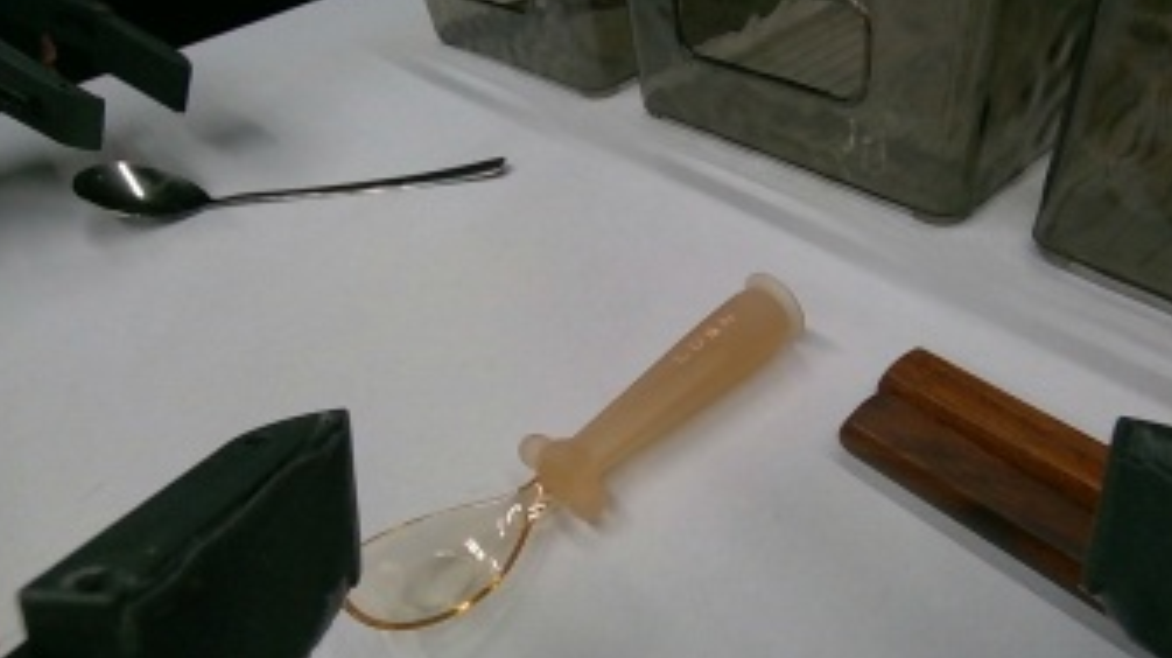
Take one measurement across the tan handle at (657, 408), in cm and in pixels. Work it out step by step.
True span ≈ 7.7 cm
Opposite edges: (548, 487), (795, 309)
Span in the image = sqrt((795 - 548)^2 + (487 - 309)^2) = 304 px
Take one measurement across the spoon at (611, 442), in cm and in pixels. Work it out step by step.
True span ≈ 12.9 cm
Opposite edges: (356, 617), (800, 313)
Span in the image = sqrt((800 - 356)^2 + (617 - 313)^2) = 538 px
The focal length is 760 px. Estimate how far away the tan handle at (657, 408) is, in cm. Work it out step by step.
Distance = focal length * true span / span in the image = 760 * 7.7 / 304 = 19.2 cm
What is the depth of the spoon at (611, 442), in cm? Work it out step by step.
Distance = focal length * true span / span in the image = 760 * 12.9 / 538 = 18.2 cm
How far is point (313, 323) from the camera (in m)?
0.250
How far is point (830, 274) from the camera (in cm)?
22.2
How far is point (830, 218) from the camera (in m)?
0.241
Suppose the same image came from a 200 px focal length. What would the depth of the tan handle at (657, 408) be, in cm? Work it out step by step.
Distance = focal length * true span / span in the image = 200 * 7.7 / 304 = 5.1 cm
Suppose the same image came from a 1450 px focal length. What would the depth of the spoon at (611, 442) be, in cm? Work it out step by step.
Distance = focal length * true span / span in the image = 1450 * 12.9 / 538 = 34.8 cm
